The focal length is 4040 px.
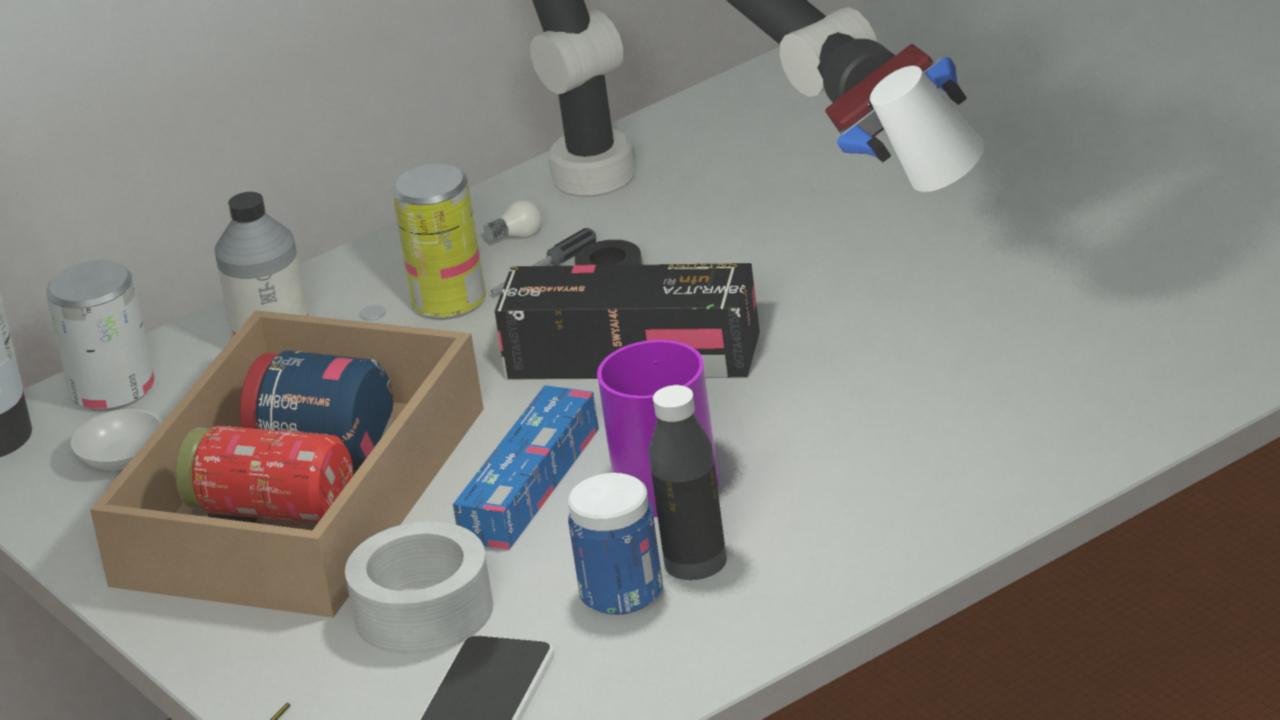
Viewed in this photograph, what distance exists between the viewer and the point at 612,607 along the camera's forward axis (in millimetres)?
3086

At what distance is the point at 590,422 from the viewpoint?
10.833 ft

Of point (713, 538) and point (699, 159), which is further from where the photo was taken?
point (699, 159)

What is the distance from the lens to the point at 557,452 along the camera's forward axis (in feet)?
10.659

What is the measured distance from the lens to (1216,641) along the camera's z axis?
4.038 metres

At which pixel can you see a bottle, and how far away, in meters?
(685, 488), 3.078 meters

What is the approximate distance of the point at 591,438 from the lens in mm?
3308

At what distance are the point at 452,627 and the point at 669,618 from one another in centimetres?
16.6

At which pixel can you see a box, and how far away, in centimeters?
[527,465], 321.8 centimeters

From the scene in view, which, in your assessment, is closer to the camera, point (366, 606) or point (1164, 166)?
point (366, 606)

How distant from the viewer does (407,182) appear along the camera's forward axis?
346.0 centimetres

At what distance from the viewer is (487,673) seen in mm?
3038

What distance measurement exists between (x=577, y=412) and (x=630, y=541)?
24.3cm

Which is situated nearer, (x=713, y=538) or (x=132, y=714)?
(x=713, y=538)

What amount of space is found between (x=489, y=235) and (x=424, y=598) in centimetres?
59.7

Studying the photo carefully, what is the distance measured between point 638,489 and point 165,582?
398 mm

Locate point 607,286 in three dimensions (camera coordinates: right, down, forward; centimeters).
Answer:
(-2.7, -6.1, 337.7)

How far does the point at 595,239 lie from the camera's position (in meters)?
3.569

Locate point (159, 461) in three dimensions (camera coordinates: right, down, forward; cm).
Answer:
(-38.7, 8.2, 325.1)
